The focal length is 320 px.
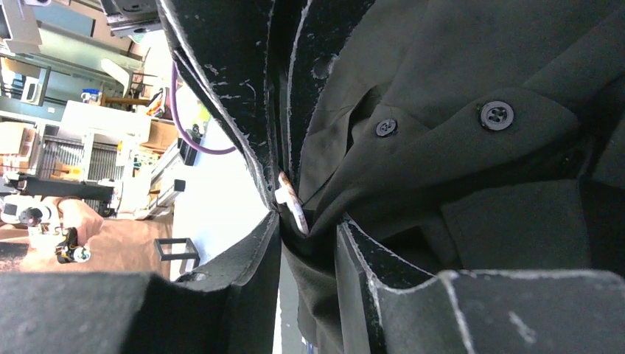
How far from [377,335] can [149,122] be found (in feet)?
11.12

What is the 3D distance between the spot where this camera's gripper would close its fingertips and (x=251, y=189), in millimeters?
351

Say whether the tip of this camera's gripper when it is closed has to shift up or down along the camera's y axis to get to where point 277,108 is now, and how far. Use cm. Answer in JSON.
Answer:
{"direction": "up", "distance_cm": 4.0}

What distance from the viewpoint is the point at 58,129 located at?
3119 mm

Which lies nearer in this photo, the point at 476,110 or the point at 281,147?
the point at 281,147

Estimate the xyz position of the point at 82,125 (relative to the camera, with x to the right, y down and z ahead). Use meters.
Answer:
(-2.200, -0.505, 3.047)

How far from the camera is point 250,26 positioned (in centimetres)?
7.0

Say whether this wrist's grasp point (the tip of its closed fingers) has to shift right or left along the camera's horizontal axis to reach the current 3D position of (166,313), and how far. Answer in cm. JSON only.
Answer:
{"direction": "left", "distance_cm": 1.6}

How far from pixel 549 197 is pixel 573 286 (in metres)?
0.14

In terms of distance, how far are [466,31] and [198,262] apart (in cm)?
57.4

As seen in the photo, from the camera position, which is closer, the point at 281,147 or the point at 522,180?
the point at 281,147

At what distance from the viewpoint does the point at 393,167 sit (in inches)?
5.90

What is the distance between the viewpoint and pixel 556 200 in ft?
0.48

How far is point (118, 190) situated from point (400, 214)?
3.193 ft

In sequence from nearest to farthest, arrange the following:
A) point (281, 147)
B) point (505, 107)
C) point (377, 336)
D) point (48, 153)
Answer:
point (377, 336) < point (281, 147) < point (505, 107) < point (48, 153)

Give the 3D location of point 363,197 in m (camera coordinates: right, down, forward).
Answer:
(0.024, 0.009, 0.146)

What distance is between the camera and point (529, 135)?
0.452 ft

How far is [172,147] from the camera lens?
2.619ft

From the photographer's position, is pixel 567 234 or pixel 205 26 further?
pixel 567 234

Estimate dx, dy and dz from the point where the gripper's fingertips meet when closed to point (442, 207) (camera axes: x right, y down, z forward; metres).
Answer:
(0.066, -0.002, 0.005)

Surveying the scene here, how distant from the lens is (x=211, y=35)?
0.07m

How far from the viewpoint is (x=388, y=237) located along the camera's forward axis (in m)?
0.16

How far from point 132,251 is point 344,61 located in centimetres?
79.0

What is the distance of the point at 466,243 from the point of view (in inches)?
6.14

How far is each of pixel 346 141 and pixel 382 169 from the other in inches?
7.27

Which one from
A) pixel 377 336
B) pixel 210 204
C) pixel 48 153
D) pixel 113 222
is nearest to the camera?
pixel 377 336

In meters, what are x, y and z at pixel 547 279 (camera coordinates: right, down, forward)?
(0.025, 0.011, 0.034)
